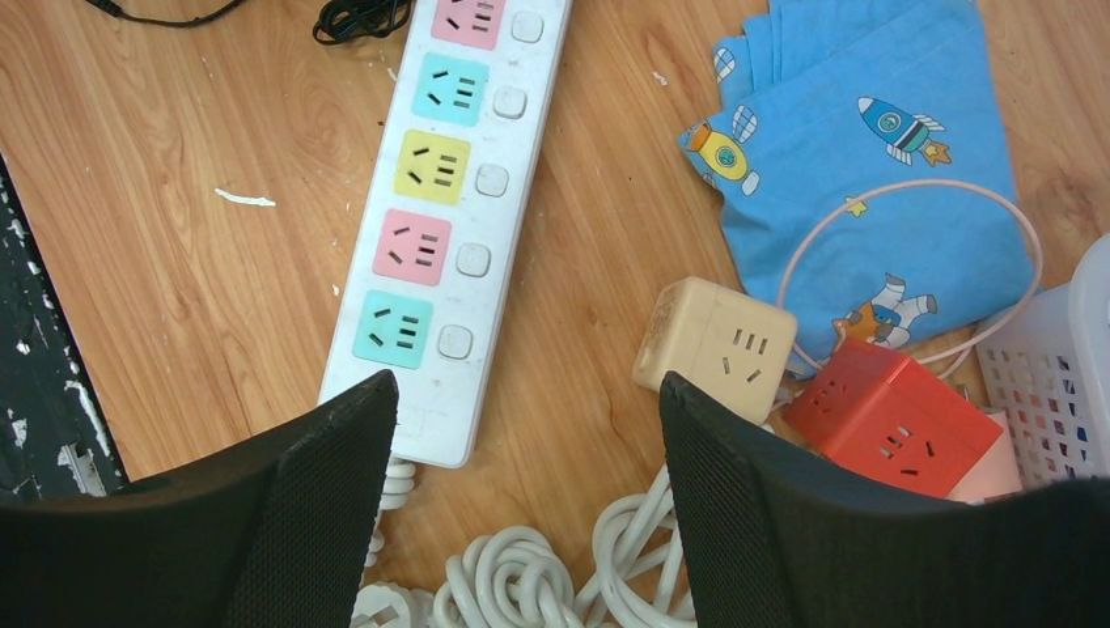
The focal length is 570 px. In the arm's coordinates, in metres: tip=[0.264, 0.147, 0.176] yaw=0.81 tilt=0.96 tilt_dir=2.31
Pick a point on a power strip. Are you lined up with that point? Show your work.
Power strip: pixel (422, 308)
Where the gripper would land if it went straight down: (512, 373)
Error right in the picture ≈ -0.046 m
Error up in the picture ≈ 0.032 m
Picture right, in the arm's axes = (cos(yaw), sin(yaw)) = (cos(0.81), sin(0.81)) = (0.689, 0.724)
Picture up, in the arm's axes = (-sin(yaw), cos(yaw)) = (-0.724, 0.689)
Move = error right · picture right + error up · picture up = -0.046 · (0.689, 0.724) + 0.032 · (-0.724, 0.689) = (-0.055, -0.011) m
Goal = tip + move = (0.264, 0.147) + (-0.055, -0.011) = (0.209, 0.136) m
Distance to move = √((-0.055)² + (-0.011)²) = 0.056 m
Lined up (within 0.02 m)? 0.056 ≥ 0.02, so no
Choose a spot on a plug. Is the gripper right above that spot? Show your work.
Plug: pixel (719, 339)
Where the gripper would land if it went straight down: (512, 373)
Error right in the picture ≈ 0.092 m
Error up in the picture ≈ 0.016 m
Picture right, in the arm's axes = (cos(yaw), sin(yaw)) = (cos(0.81), sin(0.81)) = (0.689, 0.724)
Picture up, in the arm's axes = (-sin(yaw), cos(yaw)) = (-0.724, 0.689)
Move = error right · picture right + error up · picture up = 0.092 · (0.689, 0.724) + 0.016 · (-0.724, 0.689) = (0.052, 0.078) m
Goal = tip + move = (0.264, 0.147) + (0.052, 0.078) = (0.316, 0.225) m
Distance to move = √(0.052² + 0.078²) = 0.094 m
Lined up (within 0.02 m)? 0.094 ≥ 0.02, so no
